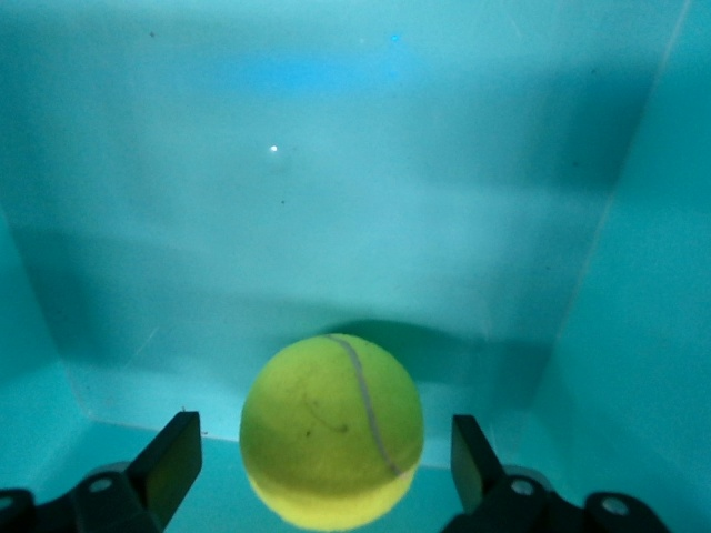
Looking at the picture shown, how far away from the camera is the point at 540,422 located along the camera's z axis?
0.18 m

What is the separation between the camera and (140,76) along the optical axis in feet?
0.43

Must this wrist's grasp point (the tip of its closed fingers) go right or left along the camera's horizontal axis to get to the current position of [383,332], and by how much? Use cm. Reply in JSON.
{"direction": "right", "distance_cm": 2.1}

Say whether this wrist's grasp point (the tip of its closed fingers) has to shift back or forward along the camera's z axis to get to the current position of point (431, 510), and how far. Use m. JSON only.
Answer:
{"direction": "forward", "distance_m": 0.035}

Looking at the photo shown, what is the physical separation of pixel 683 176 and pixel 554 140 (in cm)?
3.5

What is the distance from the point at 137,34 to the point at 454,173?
0.341ft

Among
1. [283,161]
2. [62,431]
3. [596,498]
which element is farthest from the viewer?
[62,431]

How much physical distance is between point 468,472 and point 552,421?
62mm

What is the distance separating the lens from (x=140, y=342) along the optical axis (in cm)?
18.9

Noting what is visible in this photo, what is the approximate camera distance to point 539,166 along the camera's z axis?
5.27 inches

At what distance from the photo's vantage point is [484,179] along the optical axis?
0.451 ft

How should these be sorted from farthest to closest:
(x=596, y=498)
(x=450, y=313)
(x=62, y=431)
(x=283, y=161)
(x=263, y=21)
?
(x=62, y=431) > (x=450, y=313) > (x=283, y=161) > (x=263, y=21) > (x=596, y=498)

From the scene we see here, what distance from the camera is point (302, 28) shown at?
0.12 m

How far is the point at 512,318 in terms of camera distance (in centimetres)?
16.4

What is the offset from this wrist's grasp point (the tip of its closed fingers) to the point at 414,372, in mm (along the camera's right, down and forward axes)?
(35, -15, 19)

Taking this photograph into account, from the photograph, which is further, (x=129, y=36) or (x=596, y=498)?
(x=129, y=36)

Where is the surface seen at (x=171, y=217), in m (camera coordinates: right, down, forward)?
(-0.068, -0.019, 0.156)

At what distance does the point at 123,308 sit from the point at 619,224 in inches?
7.43

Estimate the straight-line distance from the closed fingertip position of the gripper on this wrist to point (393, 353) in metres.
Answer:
0.04

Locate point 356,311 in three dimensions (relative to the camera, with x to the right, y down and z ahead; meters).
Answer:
(-0.001, 0.017, 0.169)

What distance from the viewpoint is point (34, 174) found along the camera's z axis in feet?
0.50

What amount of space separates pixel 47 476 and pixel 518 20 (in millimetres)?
263

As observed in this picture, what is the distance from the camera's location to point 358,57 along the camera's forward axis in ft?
0.40

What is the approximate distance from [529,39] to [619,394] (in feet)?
0.35

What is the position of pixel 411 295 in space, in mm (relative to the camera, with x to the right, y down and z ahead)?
(20, 10, 163)

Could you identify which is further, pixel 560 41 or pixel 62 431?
pixel 62 431

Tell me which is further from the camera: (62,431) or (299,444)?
(62,431)
